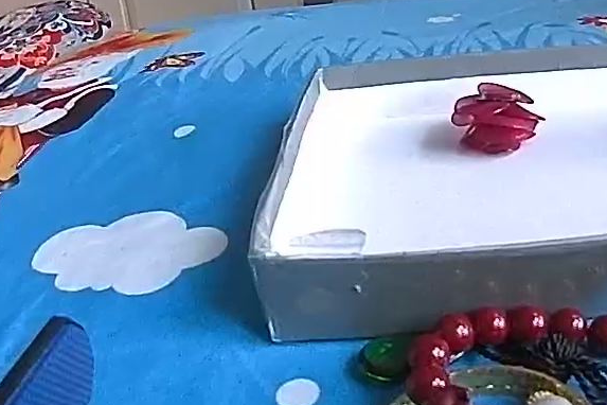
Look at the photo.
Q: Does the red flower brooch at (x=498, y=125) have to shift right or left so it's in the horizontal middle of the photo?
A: left
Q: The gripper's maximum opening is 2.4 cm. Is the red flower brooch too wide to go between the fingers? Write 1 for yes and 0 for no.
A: 1
